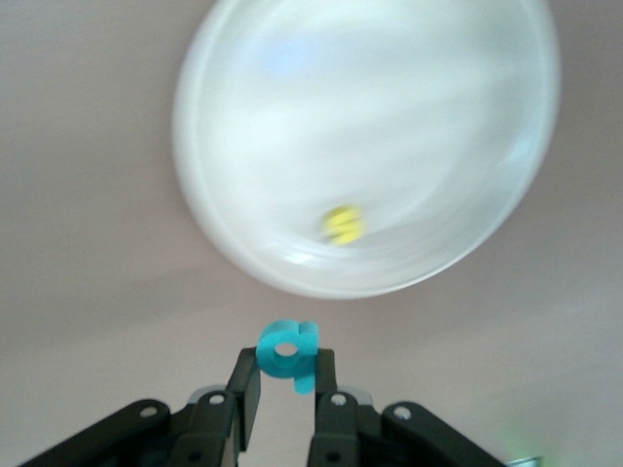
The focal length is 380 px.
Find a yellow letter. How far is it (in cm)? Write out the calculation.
Location: (343, 224)
Edge pixels: (323, 231), (362, 218)
Apparent span = √((362 − 323)² + (231 − 218)²) = 41 px
True span ≈ 2.7 cm
Depth = focal length × true span ÷ apparent span = 380 × 2.7 ÷ 41 = 25.0 cm
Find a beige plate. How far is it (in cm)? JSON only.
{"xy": [458, 118], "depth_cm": 22.1}
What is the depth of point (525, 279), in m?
0.299
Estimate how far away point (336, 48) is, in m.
0.193
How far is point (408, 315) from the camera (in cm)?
30.3
